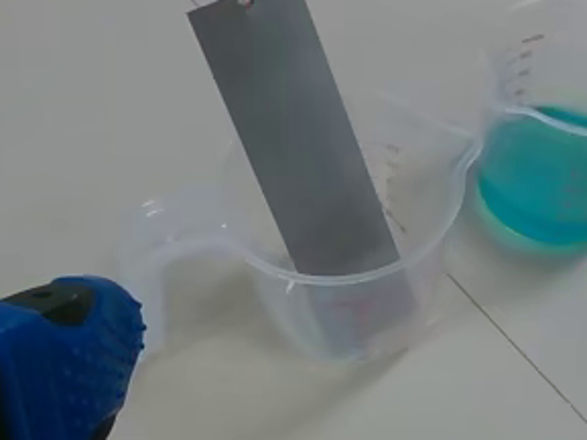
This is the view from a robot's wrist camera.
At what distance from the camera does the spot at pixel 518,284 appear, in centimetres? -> around 39.5 cm
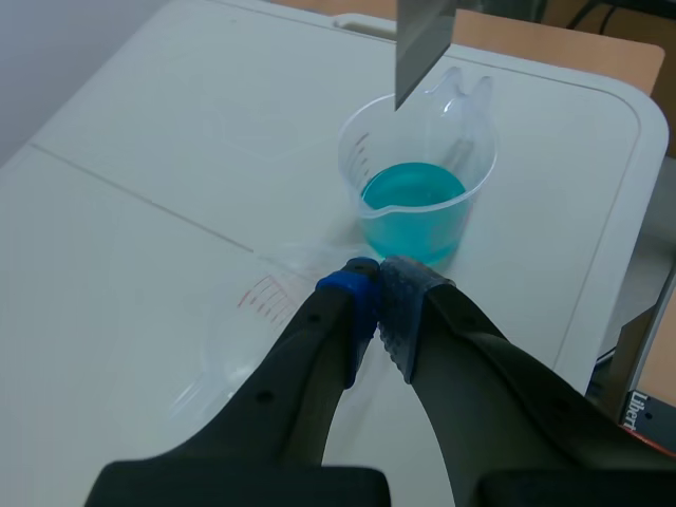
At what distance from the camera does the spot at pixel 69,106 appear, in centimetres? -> around 45.1 cm
